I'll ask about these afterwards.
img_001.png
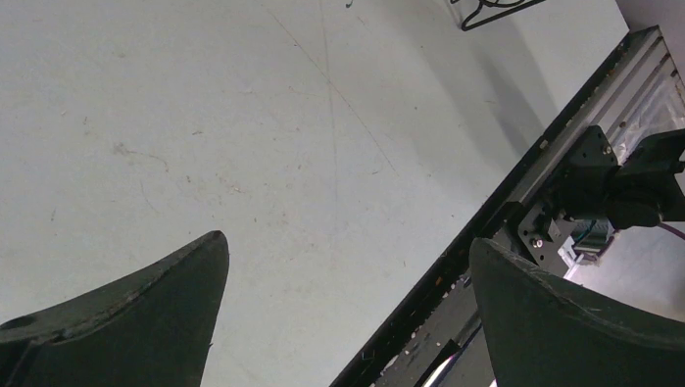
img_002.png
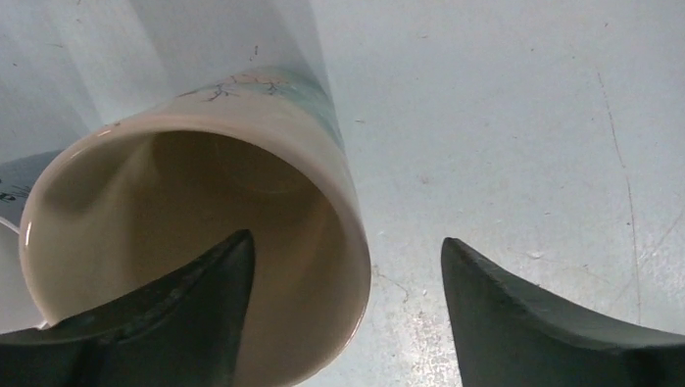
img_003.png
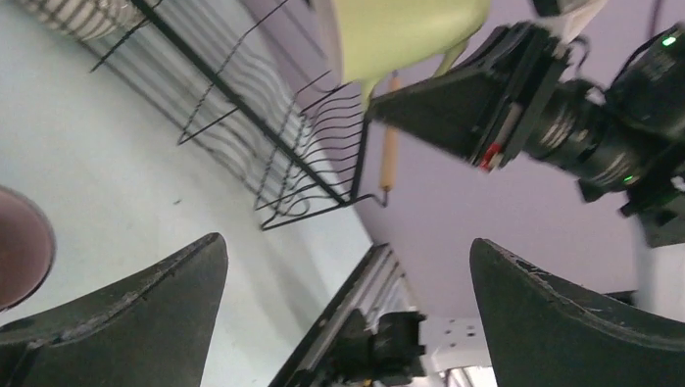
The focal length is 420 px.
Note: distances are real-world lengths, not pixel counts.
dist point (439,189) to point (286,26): 42 centimetres
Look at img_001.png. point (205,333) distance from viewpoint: 13 centimetres
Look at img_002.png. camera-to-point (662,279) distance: 28 centimetres
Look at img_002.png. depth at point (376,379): 32 centimetres
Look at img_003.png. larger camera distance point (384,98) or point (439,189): point (439,189)
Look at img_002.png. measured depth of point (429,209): 26 centimetres
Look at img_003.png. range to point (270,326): 56 centimetres
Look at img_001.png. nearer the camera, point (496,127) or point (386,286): point (386,286)
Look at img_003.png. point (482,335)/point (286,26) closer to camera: point (482,335)
